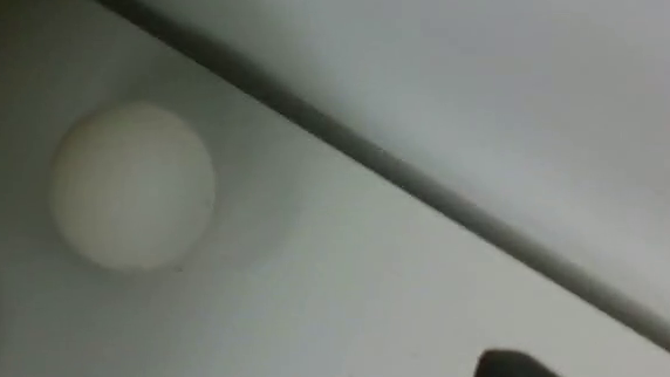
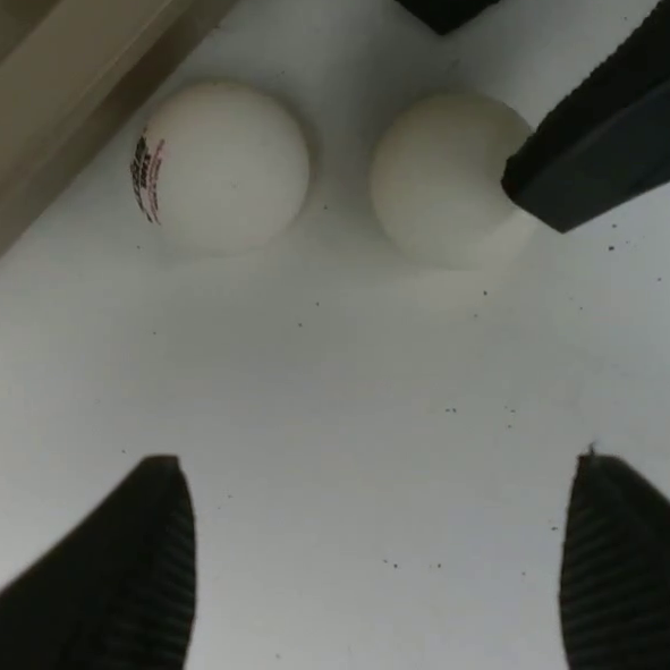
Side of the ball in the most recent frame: left.
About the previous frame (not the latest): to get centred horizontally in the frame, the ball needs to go right.
